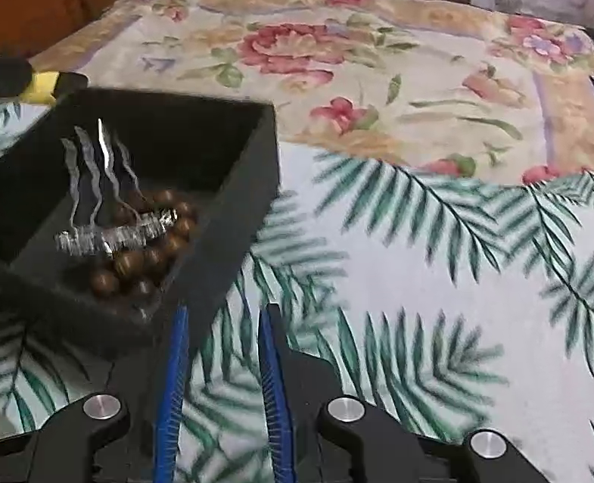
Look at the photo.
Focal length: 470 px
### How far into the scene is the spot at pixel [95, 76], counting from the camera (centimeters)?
87.0 centimeters

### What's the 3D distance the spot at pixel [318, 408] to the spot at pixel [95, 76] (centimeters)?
96.5 centimeters

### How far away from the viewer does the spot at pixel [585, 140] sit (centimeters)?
74.9 centimeters

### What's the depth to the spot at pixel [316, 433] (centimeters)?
8.2 centimeters

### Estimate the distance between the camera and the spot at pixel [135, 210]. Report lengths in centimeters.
23.2 centimeters

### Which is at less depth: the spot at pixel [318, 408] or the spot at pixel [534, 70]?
the spot at pixel [318, 408]

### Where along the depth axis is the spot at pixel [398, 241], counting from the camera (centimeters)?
23.3 centimeters

